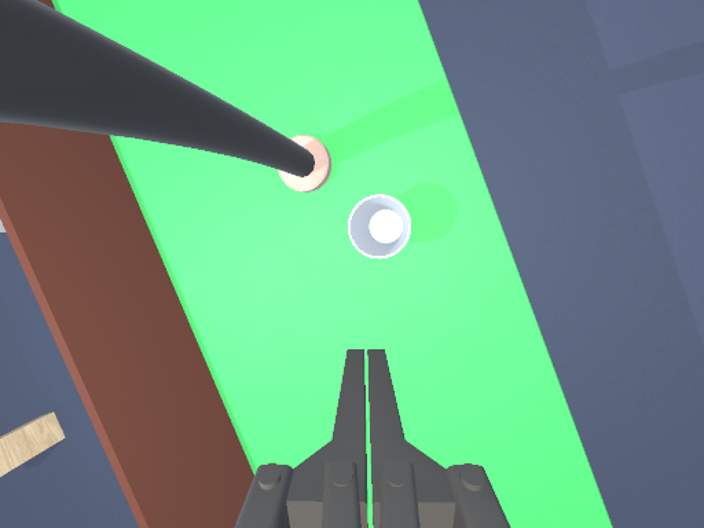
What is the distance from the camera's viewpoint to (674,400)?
1031 millimetres

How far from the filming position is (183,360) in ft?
2.019

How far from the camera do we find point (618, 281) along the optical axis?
1.021 meters

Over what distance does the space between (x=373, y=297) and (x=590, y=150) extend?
3.396 ft

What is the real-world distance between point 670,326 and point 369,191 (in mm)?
1261

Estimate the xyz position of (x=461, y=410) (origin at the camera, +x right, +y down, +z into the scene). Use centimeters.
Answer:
(18.4, 24.7, 48.1)

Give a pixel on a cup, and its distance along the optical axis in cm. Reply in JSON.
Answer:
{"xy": [380, 226], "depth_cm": 46.6}

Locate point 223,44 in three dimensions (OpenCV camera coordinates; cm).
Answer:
(-22.1, -37.7, 49.1)

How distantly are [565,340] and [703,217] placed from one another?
579mm

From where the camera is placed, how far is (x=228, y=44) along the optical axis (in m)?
0.488

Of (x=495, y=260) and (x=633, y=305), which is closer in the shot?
(x=495, y=260)

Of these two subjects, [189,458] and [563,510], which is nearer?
[563,510]

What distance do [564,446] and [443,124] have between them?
535mm

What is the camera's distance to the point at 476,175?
426 millimetres

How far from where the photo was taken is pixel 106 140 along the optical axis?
0.631 meters

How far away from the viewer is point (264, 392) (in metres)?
0.570

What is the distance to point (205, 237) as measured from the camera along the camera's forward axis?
553 mm

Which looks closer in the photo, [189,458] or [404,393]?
[404,393]
